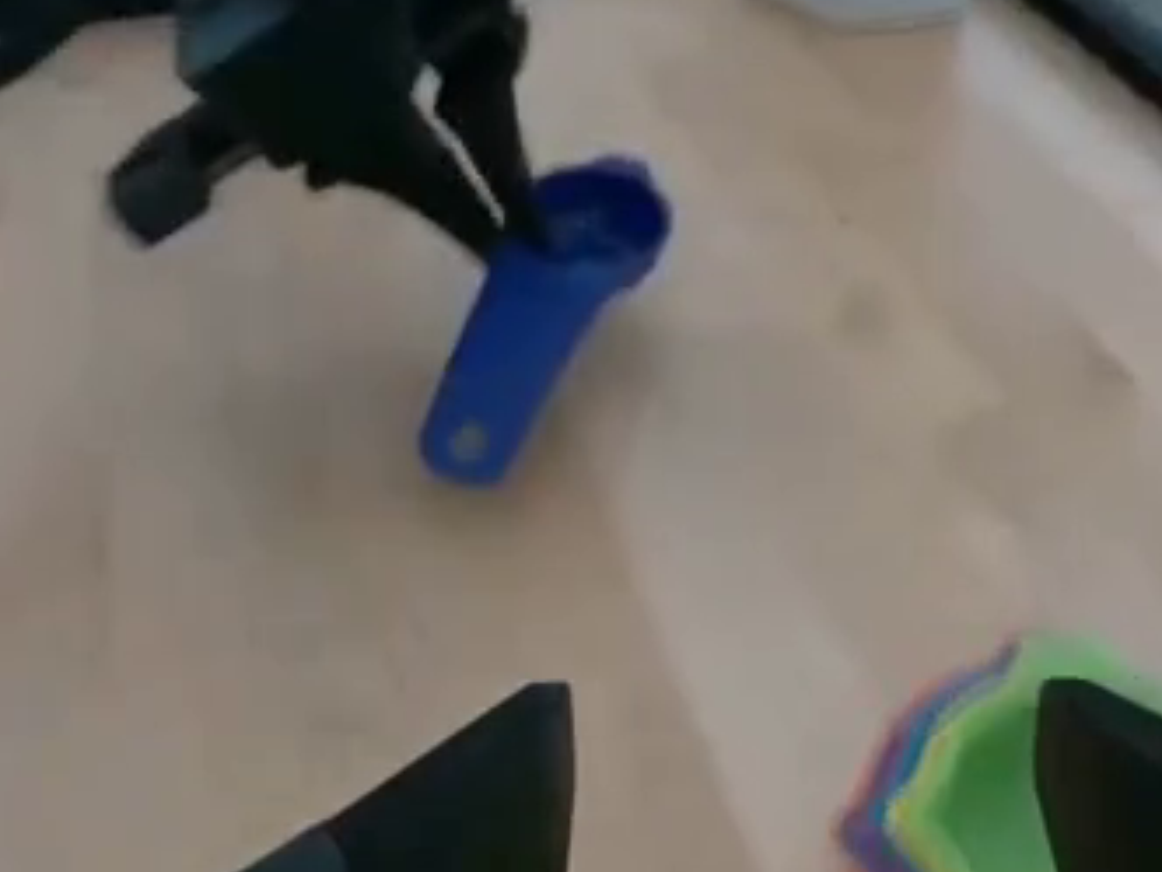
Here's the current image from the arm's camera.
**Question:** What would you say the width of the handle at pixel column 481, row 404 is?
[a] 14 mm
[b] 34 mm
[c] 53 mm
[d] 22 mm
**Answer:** b

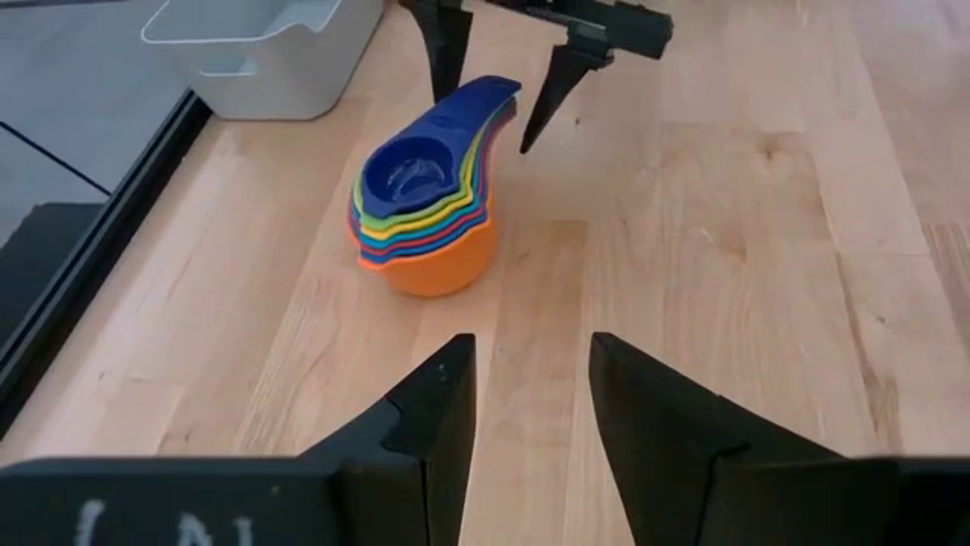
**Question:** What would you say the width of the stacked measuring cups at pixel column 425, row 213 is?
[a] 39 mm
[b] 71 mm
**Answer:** b

